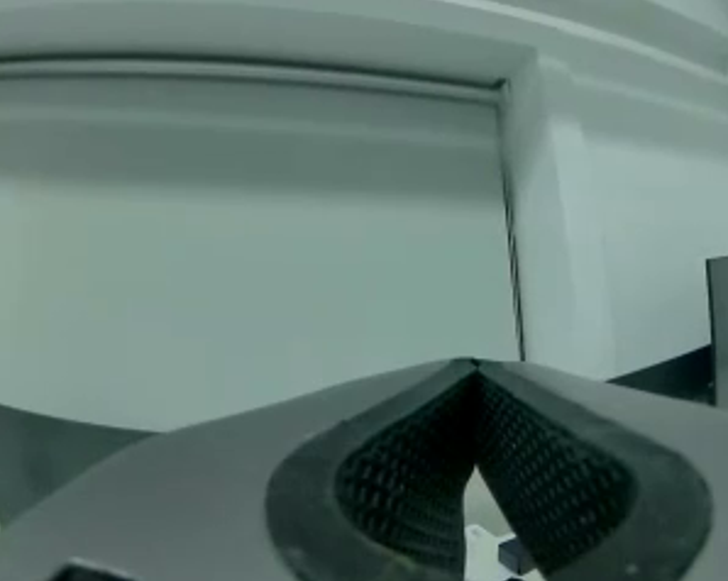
Give me the depth of the spot at pixel 372,194. Give it in centimeters. Roughly is fine. Write numbers in words.
Eighty-seven centimetres.
please estimate depth for the spot at pixel 687,84
Give it in centimeters. Roughly is fine. Write numbers in words.
Seventy-eight centimetres.
What is the distance between the spot at pixel 372,194 and the spot at pixel 223,35, measured point to point, in centimeters? Roughly is fine. Write numbers in words.
Fifty-three centimetres.
The spot at pixel 575,347 to the spot at pixel 697,181, how far, in centimeters? Roughly is fine. Write numbers in words.
Seventy centimetres.
From where this photo was taken, how far away is the spot at pixel 592,123, in centimeters? Roughly is fine. Write numbers in words.
Seventy-three centimetres.
Which is farther out, the spot at pixel 697,181 or the spot at pixel 350,8?
The spot at pixel 697,181.
distance camera the spot at pixel 223,35
Give it in centimeters. Roughly is fine. Write numbers in words.
Seventy-five centimetres.
